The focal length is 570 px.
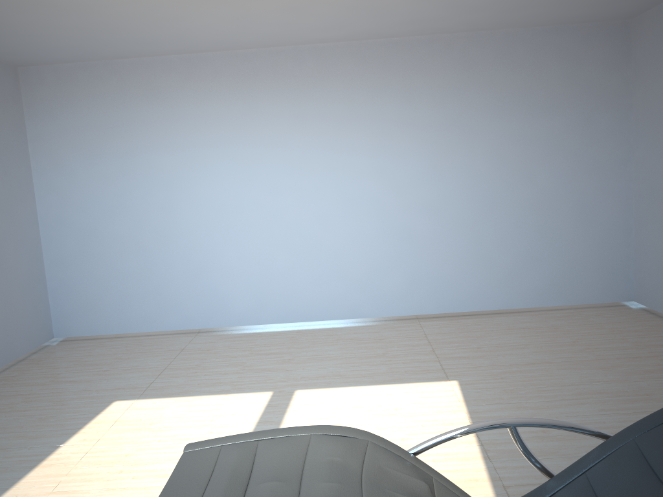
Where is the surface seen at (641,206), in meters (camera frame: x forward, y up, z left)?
(5.82, 0.43, -3.15)

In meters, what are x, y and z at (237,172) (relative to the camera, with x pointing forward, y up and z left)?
(6.04, 0.80, 0.98)

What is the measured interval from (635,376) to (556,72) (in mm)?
3208

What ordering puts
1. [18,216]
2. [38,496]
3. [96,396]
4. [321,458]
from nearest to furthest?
[321,458]
[38,496]
[96,396]
[18,216]

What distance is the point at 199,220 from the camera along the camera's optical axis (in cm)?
612

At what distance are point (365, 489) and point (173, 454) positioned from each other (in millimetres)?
2079

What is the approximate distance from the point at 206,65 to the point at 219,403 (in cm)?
351

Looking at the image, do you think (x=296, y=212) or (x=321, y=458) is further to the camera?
(x=296, y=212)

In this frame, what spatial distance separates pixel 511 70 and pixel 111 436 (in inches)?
195

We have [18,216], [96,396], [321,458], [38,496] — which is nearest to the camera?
[321,458]

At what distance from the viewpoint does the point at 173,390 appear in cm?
452

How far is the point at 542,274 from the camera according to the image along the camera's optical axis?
20.1 ft

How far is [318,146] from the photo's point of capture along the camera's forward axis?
5995 millimetres

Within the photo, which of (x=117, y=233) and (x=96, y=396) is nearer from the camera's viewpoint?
(x=96, y=396)

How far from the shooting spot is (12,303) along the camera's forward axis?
220 inches

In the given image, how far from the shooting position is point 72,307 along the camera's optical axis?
20.6 feet

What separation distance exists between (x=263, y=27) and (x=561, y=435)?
4022 mm

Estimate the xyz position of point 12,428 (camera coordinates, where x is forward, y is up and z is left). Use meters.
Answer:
(4.01, -1.25, 2.23)

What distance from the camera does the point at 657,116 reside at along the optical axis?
17.8 ft

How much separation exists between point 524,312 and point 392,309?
1410 millimetres

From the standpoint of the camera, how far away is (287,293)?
6197mm

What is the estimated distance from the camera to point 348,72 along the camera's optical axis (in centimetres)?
589

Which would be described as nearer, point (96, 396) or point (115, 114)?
point (96, 396)
